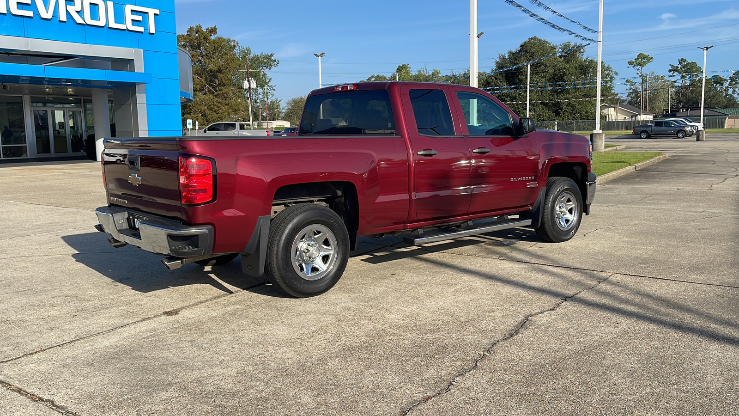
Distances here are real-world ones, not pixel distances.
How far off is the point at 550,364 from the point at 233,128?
34.3m

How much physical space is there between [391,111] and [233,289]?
8.01 ft

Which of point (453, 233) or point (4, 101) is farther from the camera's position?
point (4, 101)

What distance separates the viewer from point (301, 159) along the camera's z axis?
5.23 meters

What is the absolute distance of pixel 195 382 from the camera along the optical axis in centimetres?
368

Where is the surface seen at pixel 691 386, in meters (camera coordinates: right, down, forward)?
(1.91, 1.05, 3.52)

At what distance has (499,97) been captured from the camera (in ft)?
238

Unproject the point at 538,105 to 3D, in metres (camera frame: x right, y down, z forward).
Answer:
(21.64, -13.13, 76.00)

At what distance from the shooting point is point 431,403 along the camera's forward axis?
11.0 feet

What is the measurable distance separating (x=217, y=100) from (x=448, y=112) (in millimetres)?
57900

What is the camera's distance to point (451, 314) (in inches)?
193

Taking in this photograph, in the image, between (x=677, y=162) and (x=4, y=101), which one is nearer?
(x=677, y=162)

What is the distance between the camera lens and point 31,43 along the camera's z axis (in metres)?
21.3

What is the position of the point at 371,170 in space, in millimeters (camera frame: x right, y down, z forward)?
(16, -357, 5707)

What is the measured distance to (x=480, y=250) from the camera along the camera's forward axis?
292 inches

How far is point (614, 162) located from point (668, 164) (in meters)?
2.42

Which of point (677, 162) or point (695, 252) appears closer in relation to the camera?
point (695, 252)

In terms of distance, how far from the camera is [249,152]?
493cm

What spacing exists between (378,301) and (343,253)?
609mm

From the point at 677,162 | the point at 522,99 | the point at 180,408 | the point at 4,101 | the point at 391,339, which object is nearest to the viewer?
the point at 180,408

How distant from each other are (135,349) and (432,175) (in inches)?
132

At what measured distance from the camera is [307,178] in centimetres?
528

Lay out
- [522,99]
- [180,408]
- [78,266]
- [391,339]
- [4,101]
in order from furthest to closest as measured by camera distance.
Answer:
[522,99] → [4,101] → [78,266] → [391,339] → [180,408]
